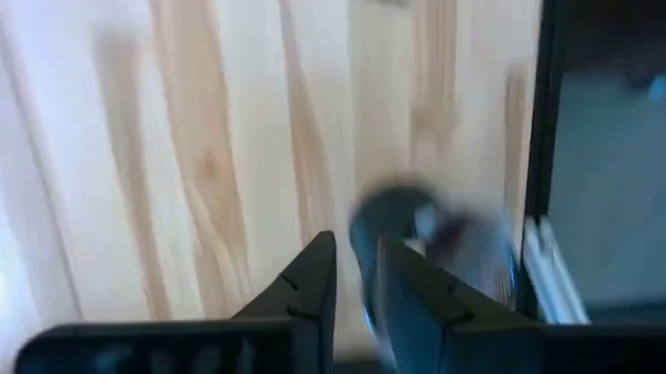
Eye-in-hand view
From where this photo was taken, how far away is the dark round cup at (388, 215)? Report lengths in cm. Tell me briefly.
=> Estimated at 26.5 centimeters.
Using depth, how far is the dark round cup at (388, 215) from the point at (303, 216)? Report lengths in cm. Tell me briefly.
=> About 6.5 centimeters.
Depth to the point at (170, 122), please. Report lengths in cm. Tell me briefly.
=> About 25.2 centimeters.
Quick one: depth of the point at (213, 259)? Report lengths in cm. Tell me briefly.
=> It's about 28.2 centimeters away.
Distance, the point at (390, 58) to the point at (213, 259)? Report lengths in cm. Tell me briefly.
=> Roughly 20.3 centimeters.
